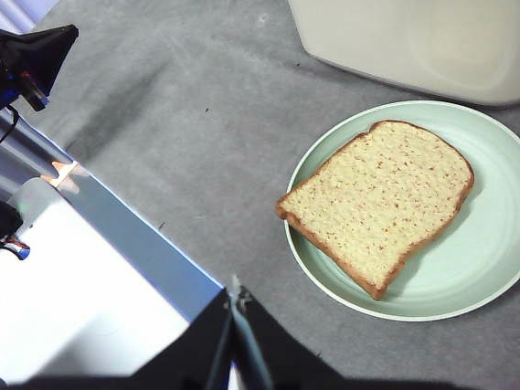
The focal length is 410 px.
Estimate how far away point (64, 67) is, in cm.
66.9
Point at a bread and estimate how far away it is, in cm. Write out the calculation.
Position in the image: (385, 195)
Edges: (325, 253), (434, 135)
Apparent span = √((434 − 325)² + (253 − 135)²) = 161 px
Physical span ≈ 14.0 cm
Distance = focal length × physical span / apparent span = 410 × 14.0 / 161 = 35.7 cm
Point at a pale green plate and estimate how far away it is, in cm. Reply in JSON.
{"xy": [470, 265], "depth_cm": 31.8}
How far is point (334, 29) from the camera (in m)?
0.384
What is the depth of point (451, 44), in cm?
31.7
